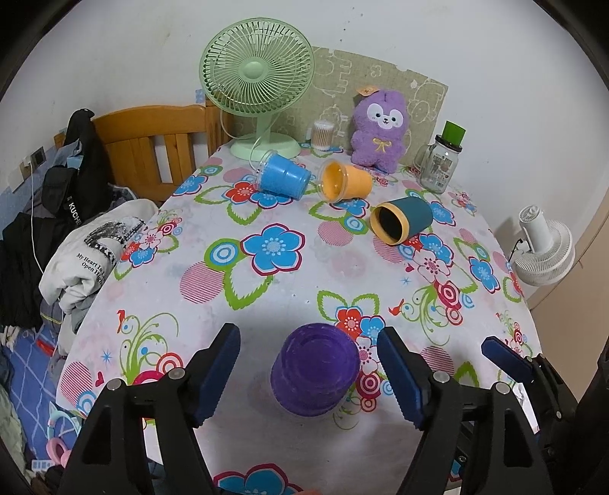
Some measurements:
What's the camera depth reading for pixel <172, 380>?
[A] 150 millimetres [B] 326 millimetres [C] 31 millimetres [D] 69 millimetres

D

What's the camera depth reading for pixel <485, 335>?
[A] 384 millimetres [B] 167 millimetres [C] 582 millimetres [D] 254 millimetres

D

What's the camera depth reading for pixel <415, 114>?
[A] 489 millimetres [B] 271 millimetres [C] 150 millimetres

A

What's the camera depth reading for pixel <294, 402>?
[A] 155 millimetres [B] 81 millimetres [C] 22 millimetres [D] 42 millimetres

A

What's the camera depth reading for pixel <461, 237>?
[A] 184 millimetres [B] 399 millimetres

B

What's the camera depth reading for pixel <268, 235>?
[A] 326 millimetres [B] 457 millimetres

A

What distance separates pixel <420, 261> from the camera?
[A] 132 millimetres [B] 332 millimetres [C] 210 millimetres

B

